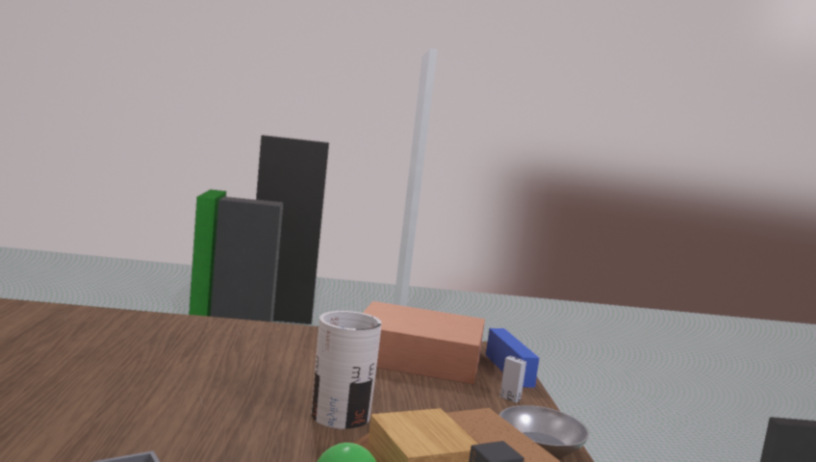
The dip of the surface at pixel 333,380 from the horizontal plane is 89°.
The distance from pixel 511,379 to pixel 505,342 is 4 inches.
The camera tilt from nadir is 81°.
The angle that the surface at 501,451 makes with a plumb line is 90°.
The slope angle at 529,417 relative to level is 53°.
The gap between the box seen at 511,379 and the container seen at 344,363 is 7 inches.
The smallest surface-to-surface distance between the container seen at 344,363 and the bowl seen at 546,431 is 6 inches.
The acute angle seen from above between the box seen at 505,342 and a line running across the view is 76°.
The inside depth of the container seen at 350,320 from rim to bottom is 4 inches.
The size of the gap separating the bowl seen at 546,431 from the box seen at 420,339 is 5 inches.
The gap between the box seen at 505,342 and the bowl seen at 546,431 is 5 inches.
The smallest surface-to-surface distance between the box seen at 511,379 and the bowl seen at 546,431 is 3 inches.
